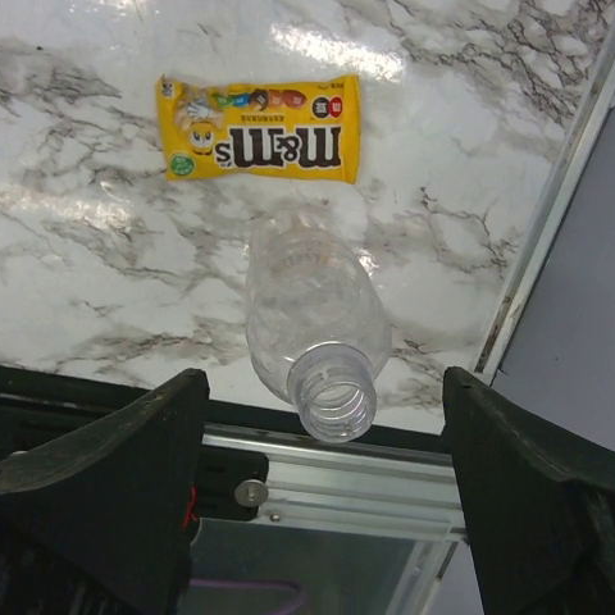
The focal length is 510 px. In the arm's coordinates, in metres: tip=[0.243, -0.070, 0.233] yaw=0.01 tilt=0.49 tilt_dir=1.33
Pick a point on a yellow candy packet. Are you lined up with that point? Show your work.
Yellow candy packet: at (296, 131)
Going straight down, the gripper lands at: (307, 295)
Error right in the picture ≈ 0.004 m
Error up in the picture ≈ 0.058 m
Picture right, in the arm's axes = (cos(yaw), sin(yaw)) = (cos(0.01), sin(0.01)) = (1.000, 0.010)
Picture up, in the arm's axes = (-sin(yaw), cos(yaw)) = (-0.010, 1.000)
Move = error right × picture right + error up × picture up = 0.004 × (1.000, 0.010) + 0.058 × (-0.010, 1.000) = (0.003, 0.058) m
New position = tip + move = (0.243, -0.070) + (0.003, 0.058) = (0.246, -0.012) m
Length of the move = √(0.003² + 0.058²) = 0.058 m
Lined up (within 0.02 m)? 0.058 ≥ 0.02, so no
